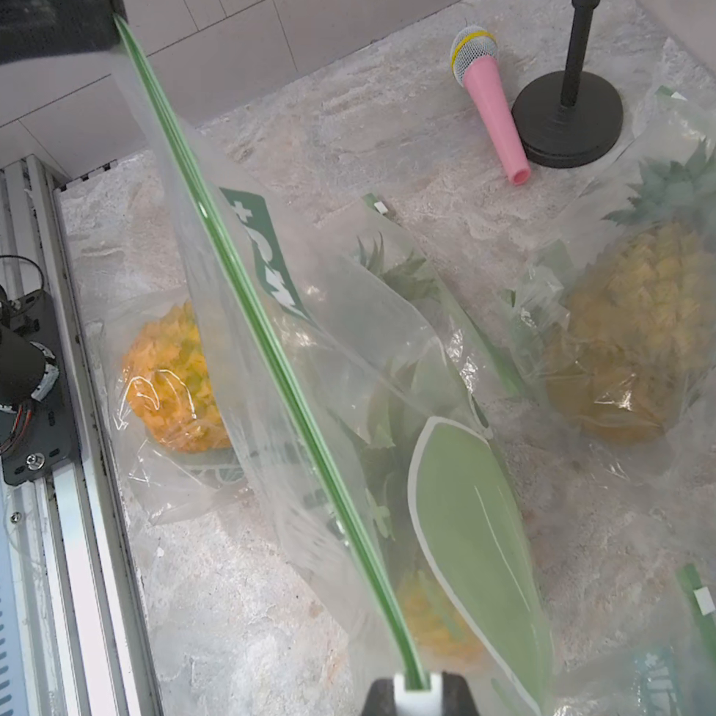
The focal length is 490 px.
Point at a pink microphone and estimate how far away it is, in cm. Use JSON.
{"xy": [472, 50], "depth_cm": 52.1}
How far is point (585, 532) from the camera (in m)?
0.39
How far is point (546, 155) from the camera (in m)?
0.51
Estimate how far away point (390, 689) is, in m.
0.09
